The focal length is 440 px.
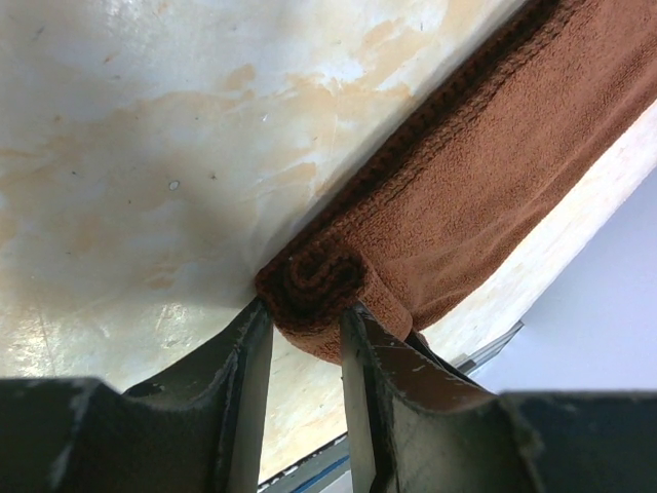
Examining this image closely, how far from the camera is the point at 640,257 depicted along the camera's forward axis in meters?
0.70

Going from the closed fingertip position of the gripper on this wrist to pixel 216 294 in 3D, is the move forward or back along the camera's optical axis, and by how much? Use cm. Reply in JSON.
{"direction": "back", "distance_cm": 2.0}

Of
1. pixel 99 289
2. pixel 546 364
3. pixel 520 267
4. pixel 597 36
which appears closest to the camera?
pixel 99 289

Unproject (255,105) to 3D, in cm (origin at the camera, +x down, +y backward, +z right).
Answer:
(-3.0, -9.5, -1.6)

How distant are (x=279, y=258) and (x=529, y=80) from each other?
100 mm

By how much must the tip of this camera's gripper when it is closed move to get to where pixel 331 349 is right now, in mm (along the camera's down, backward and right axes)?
(19, -16, 9)

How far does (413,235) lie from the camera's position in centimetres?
16.3

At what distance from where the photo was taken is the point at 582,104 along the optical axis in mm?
191

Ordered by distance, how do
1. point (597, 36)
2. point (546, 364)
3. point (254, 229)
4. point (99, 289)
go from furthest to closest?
point (546, 364), point (597, 36), point (254, 229), point (99, 289)

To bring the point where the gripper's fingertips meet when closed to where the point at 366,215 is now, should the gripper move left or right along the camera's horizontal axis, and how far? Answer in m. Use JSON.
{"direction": "right", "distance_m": 0.020}

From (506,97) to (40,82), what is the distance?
0.430 ft

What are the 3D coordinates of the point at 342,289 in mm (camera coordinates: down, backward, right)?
(13, -141, 4)

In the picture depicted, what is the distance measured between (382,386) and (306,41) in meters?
0.07

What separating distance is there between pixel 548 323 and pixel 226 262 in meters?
0.79

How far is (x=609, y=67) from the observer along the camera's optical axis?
183mm

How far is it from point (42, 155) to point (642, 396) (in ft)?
0.28

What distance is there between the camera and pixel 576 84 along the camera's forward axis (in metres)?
0.17

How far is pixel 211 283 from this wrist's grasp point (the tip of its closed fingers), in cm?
3.5

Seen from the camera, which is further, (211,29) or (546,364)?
(546,364)

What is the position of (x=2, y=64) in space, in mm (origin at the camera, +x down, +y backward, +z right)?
(-26, -59, -46)

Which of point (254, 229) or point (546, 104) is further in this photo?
point (546, 104)

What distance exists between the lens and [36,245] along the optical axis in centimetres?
8.0

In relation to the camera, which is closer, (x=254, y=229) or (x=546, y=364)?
(x=254, y=229)

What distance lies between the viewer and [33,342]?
0.309 feet

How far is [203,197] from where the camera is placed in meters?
0.10

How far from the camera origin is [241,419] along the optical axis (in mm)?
76
